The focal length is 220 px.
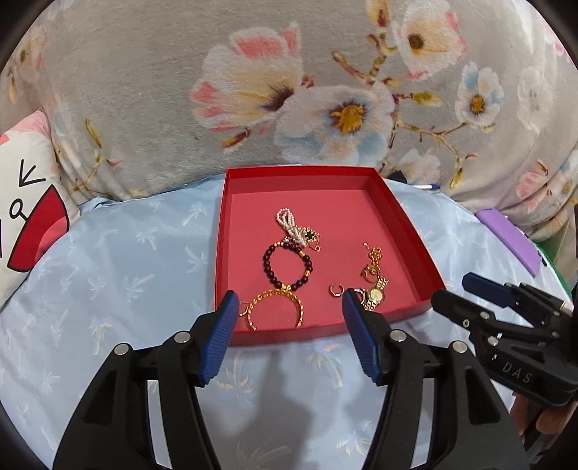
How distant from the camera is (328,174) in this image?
0.346 metres

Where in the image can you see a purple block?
(513,242)

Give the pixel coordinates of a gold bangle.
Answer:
[278,307]

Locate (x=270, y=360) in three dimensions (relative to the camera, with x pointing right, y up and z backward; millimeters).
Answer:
(-18, -119, -186)

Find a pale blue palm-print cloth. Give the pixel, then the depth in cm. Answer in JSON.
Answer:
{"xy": [119, 260], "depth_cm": 25.0}

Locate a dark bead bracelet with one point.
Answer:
(287,269)

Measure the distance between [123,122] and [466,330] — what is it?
2.022ft

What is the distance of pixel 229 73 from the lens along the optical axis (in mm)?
258

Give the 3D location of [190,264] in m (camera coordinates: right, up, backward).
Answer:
(-0.128, -0.039, -0.266)

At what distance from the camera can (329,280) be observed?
25.5 centimetres

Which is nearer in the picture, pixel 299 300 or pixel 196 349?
pixel 196 349

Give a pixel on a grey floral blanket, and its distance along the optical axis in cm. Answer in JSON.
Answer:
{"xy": [152, 94], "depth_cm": 25.3}

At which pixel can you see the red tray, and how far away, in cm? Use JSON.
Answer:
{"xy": [405, 231], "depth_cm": 27.6}

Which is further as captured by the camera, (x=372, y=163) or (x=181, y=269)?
(x=372, y=163)

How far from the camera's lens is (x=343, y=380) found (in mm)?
171

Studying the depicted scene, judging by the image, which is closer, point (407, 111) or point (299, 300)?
point (299, 300)

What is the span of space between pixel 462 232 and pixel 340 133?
318mm

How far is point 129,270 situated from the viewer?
242 mm

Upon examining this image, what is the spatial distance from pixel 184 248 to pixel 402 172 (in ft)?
1.510

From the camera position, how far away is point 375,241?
301mm

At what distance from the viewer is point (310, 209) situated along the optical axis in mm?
334

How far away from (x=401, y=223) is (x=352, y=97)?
21.8 centimetres

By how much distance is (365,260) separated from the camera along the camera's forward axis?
27.8 centimetres
